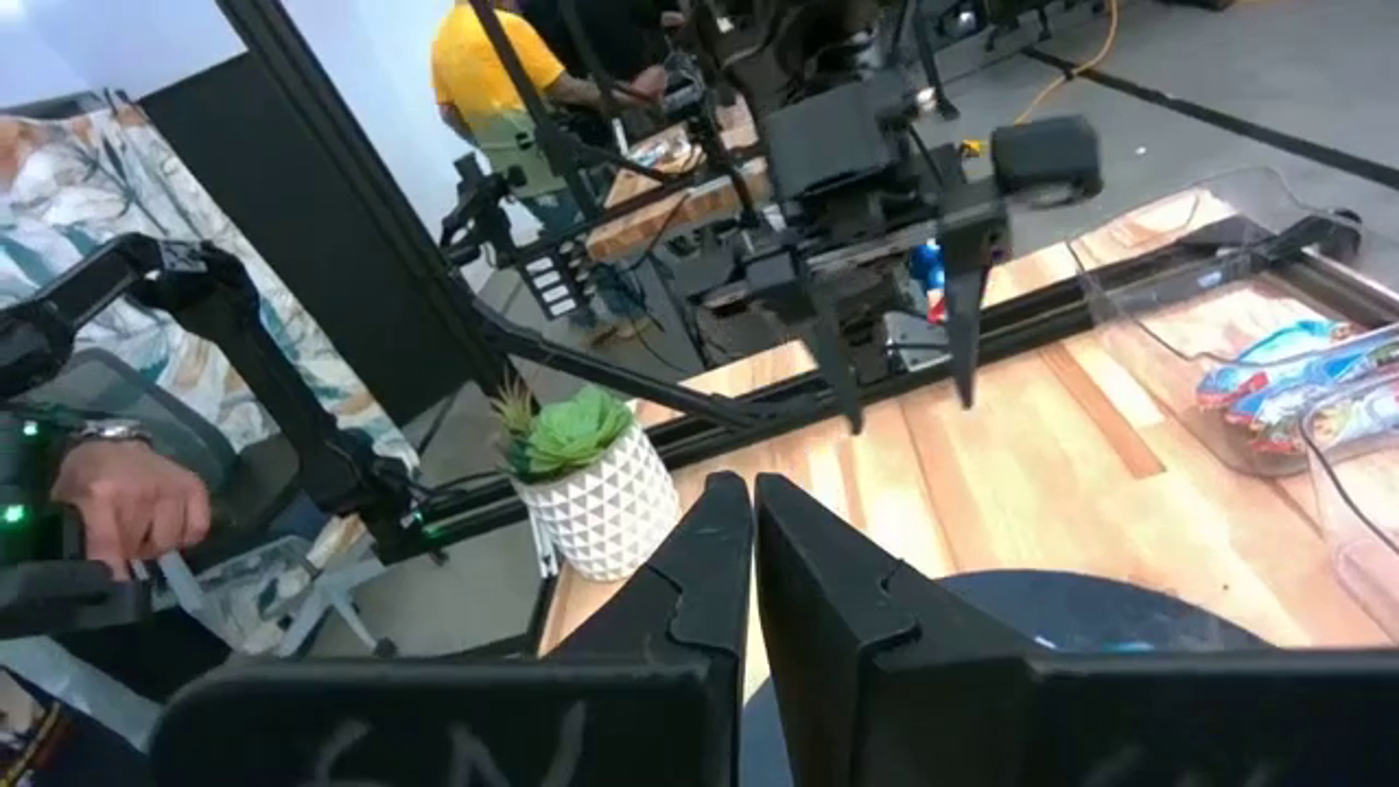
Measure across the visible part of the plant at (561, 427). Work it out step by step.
True size ~ 11.9 cm
Endpoints: (503, 439), (630, 414)
Apparent size = sqrt((630 - 503)**2 + (439 - 414)**2) = 129 px
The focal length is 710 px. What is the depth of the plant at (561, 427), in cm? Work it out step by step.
Depth = focal length * true size / apparent size = 710 * 11.9 / 129 = 65.5 cm
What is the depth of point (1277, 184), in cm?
64.3
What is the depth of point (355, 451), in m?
0.82
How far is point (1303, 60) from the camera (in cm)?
272.1
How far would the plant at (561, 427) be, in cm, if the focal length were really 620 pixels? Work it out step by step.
Depth = focal length * true size / apparent size = 620 * 11.9 / 129 = 57.2 cm
